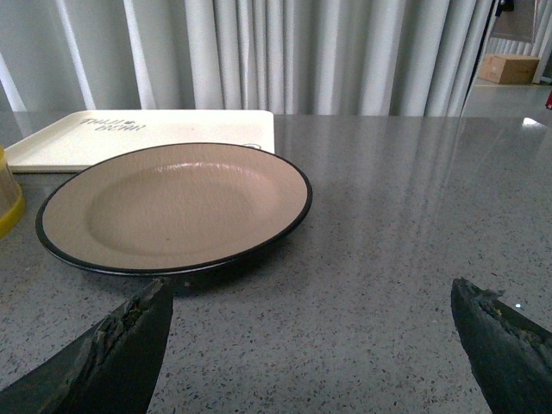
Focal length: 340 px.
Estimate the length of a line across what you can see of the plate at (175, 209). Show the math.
True size ≈ 21.3 cm
Opposite edges: (36, 226), (311, 192)
Size in pixels = √((311 − 36)² + (226 − 192)²) = 277 px
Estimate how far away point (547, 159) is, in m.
0.514
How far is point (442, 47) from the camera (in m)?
0.651
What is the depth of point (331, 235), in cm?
33.0
